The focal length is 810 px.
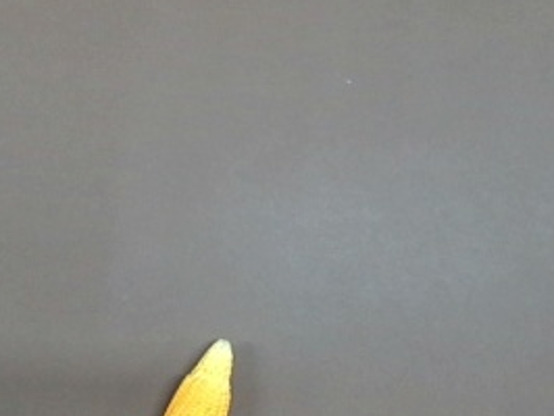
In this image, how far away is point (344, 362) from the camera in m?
0.607

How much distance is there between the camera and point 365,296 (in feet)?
2.008

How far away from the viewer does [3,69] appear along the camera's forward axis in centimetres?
61.2

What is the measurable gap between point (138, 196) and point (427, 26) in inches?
9.93

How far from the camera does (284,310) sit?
23.93 inches

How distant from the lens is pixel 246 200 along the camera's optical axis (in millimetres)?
614

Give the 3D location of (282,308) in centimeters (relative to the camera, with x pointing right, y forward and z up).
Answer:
(0.3, 60.8, -7.7)

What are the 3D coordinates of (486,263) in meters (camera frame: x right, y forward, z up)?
(0.158, 0.619, -0.043)

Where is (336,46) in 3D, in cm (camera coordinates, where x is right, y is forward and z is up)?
(4.3, 62.8, 11.9)

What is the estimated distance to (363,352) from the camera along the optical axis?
0.608 m

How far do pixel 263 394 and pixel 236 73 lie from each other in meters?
0.243

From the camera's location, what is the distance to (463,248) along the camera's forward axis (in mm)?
619

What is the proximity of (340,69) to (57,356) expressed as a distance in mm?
304

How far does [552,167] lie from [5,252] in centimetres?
41.9

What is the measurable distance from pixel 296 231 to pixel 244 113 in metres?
0.097

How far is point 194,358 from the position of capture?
1.972 ft

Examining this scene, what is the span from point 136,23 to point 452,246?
0.955 ft

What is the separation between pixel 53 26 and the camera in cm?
61.7
